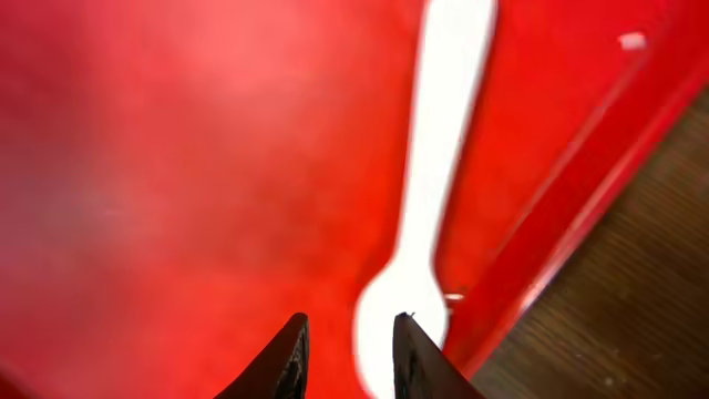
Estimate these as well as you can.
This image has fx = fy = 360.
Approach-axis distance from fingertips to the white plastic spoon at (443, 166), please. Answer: 5.4 centimetres.
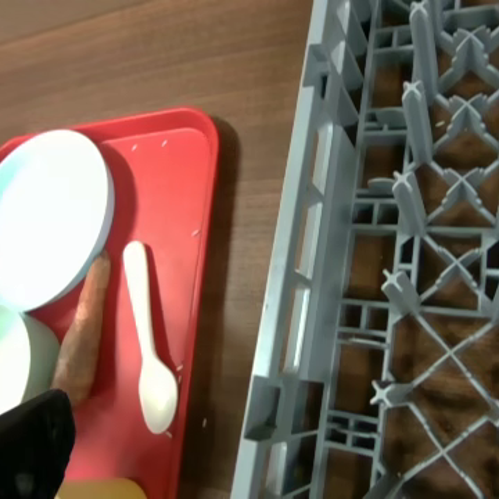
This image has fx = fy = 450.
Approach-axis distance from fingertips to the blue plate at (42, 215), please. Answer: 34.4 centimetres.
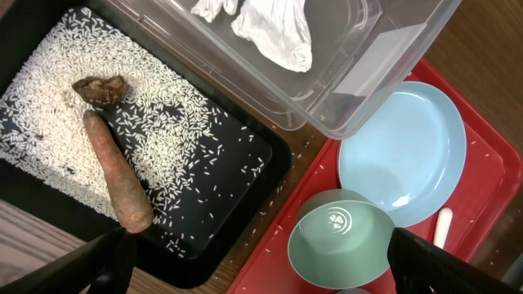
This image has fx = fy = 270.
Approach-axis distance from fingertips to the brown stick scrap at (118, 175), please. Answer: 14.6 centimetres.
